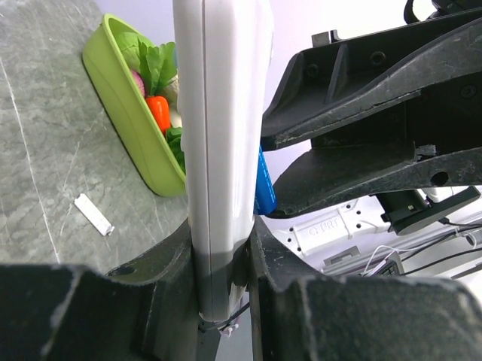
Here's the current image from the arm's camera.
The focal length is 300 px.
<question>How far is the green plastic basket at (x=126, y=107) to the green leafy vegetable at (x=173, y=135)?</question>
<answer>8.9 cm</answer>
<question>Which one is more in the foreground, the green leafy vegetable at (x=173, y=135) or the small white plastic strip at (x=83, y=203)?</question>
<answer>the small white plastic strip</answer>
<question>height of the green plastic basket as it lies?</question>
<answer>8.0 cm</answer>
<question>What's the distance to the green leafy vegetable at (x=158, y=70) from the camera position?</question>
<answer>50.5 cm</answer>
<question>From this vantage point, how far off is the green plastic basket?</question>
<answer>48.4 cm</answer>
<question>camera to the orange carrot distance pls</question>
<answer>51.3 cm</answer>
